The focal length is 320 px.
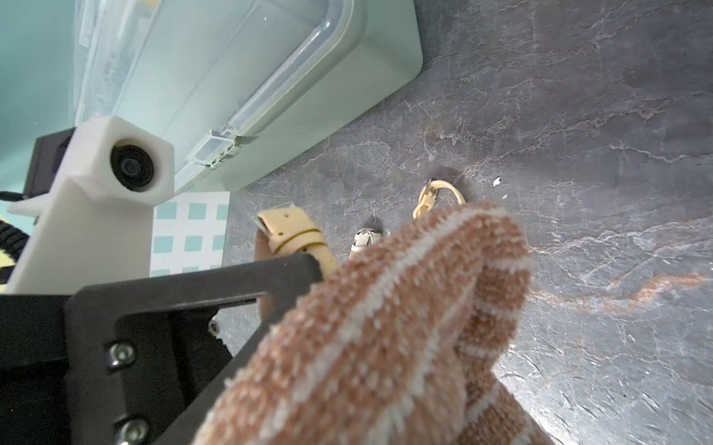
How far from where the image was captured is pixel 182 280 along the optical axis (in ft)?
0.338

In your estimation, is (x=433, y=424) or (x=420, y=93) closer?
(x=433, y=424)

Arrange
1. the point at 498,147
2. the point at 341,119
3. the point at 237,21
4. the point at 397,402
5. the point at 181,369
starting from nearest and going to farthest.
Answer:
the point at 397,402 → the point at 181,369 → the point at 237,21 → the point at 498,147 → the point at 341,119

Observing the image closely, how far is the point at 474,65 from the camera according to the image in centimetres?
25.3

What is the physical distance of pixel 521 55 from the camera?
8.88 inches

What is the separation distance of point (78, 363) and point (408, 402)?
95 mm

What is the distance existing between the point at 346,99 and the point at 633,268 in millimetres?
253

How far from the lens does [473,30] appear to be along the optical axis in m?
0.253

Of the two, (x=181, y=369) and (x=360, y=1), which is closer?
(x=181, y=369)

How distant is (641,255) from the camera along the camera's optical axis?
17.6 centimetres

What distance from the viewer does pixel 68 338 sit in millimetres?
99

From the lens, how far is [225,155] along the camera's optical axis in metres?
0.353

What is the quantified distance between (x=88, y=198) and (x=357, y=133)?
0.257 meters

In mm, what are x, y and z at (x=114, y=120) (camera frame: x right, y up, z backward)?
(-101, 40, -140)

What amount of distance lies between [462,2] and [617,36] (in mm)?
123

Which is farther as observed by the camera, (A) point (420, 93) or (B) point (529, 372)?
(A) point (420, 93)

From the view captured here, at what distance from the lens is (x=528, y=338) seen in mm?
220

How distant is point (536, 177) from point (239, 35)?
0.227 m

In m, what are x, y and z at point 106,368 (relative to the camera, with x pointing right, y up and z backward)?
(-0.071, -0.039, -0.095)

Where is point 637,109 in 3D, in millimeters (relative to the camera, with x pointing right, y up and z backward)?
(168, 63, -177)

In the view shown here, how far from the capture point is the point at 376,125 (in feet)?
1.086

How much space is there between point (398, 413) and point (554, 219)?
198 mm

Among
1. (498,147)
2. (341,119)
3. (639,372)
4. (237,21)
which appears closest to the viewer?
(639,372)
